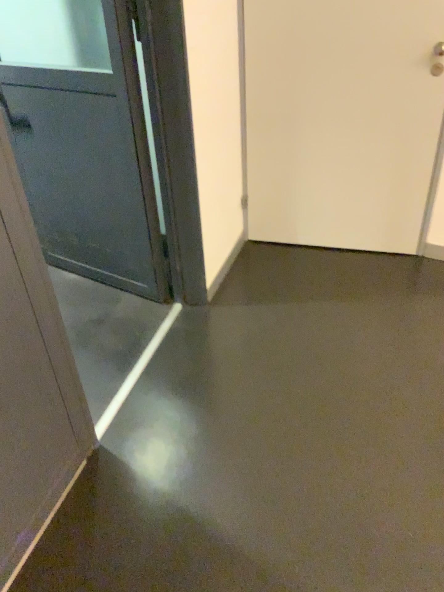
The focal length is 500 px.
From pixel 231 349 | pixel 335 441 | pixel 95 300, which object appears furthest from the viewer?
pixel 95 300

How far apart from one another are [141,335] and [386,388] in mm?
1059

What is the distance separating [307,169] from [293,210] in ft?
0.82

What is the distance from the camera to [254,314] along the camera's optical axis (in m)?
2.31

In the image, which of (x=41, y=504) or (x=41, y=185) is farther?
(x=41, y=185)

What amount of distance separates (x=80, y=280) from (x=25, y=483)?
143cm

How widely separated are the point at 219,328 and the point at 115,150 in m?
0.89

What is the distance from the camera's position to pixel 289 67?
7.58 ft

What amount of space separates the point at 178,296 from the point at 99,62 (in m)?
1.06

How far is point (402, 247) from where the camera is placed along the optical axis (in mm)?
2648

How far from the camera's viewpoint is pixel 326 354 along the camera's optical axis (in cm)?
206

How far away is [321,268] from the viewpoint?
263cm

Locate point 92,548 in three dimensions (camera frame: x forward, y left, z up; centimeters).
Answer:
(142, 37, -74)

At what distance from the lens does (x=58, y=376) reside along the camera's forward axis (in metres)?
1.46

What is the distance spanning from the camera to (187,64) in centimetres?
183

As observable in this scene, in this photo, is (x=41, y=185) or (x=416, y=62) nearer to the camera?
(x=416, y=62)

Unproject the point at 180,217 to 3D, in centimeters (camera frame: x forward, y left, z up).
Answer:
(214, 18, 31)

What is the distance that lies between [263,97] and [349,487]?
1.80 meters

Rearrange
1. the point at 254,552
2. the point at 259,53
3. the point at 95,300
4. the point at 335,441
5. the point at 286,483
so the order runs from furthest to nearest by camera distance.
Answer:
the point at 95,300 → the point at 259,53 → the point at 335,441 → the point at 286,483 → the point at 254,552

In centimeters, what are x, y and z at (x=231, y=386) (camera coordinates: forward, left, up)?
(193, -4, -38)

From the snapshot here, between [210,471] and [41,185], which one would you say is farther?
[41,185]

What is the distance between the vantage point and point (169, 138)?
6.39 feet

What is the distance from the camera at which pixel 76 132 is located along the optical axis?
2127mm
